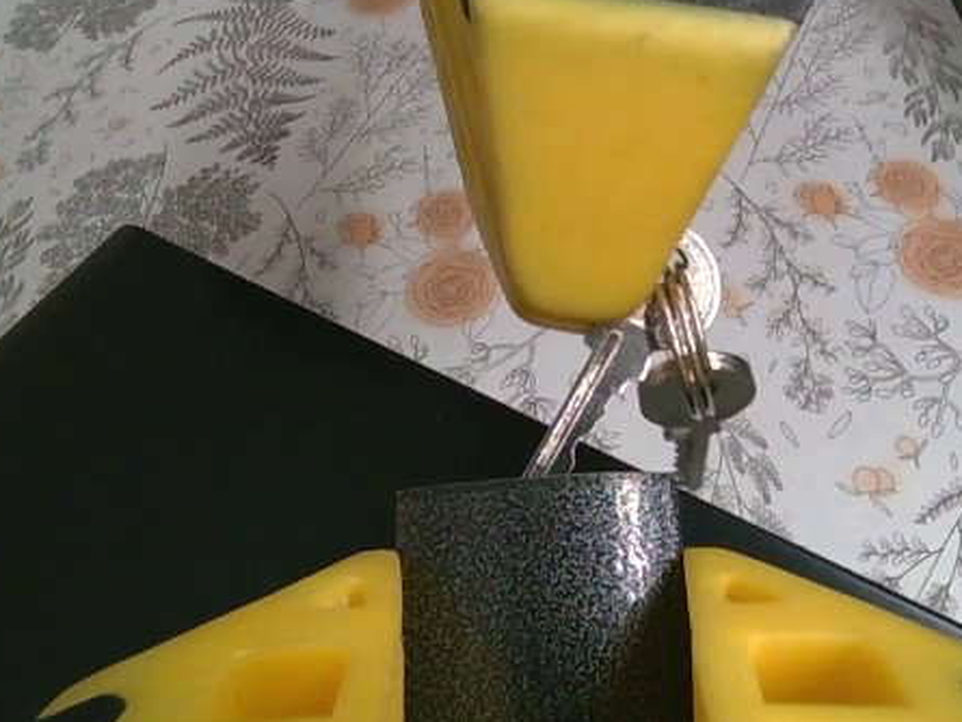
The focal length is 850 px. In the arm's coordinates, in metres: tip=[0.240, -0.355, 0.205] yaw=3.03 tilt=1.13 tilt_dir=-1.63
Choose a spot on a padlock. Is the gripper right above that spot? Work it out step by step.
Padlock: pixel (535, 597)
Where the gripper would land: (546, 592)
Error right in the image: about -0.001 m
Error up in the image: about -0.003 m
Image right, in the arm's axes = (cos(yaw), sin(yaw)) = (cos(3.03), sin(3.03)) = (-0.994, 0.111)
Image up, in the arm's axes = (-sin(yaw), cos(yaw)) = (-0.111, -0.994)
Move = error right * image right + error up * image up = -0.001 * (-0.994, 0.111) + (-0.003) * (-0.111, -0.994) = (0.001, 0.003) m
New position = tip + move = (0.240, -0.355) + (0.001, 0.003) = (0.241, -0.352) m
Distance to move = sqrt(0.001^2 + 0.003^2) = 0.003 m
Lined up (within 0.02 m)? 0.003 < 0.02, so yes
